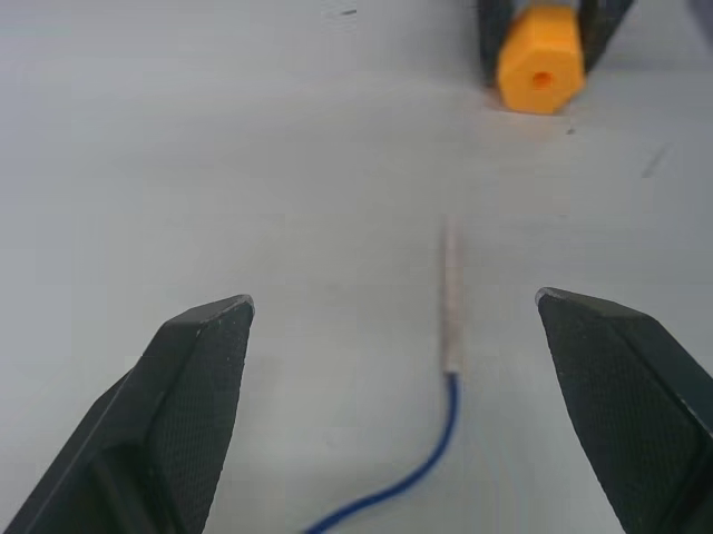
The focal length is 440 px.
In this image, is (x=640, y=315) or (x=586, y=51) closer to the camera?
(x=640, y=315)

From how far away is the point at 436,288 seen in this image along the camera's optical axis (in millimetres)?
143

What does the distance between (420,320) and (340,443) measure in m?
0.044

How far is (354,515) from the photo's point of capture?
0.364ft

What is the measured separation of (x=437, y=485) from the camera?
112 millimetres

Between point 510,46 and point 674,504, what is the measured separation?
0.532 ft

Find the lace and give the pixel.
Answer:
(448, 323)

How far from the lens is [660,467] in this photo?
0.205ft

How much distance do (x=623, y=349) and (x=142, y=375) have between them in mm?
75

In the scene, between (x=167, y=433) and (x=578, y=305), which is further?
(x=578, y=305)

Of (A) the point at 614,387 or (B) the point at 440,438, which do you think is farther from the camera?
(B) the point at 440,438

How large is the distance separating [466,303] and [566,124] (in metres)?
0.094

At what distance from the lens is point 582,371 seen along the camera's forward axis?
0.083 m

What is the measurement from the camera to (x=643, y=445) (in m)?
0.066

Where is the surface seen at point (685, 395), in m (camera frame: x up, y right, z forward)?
(-0.018, 0.046, 0.060)

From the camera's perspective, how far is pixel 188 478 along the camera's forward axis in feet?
0.215

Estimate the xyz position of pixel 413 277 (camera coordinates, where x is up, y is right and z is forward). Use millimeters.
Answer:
(-4, 19, 145)

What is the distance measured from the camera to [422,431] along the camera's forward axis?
12.0 centimetres
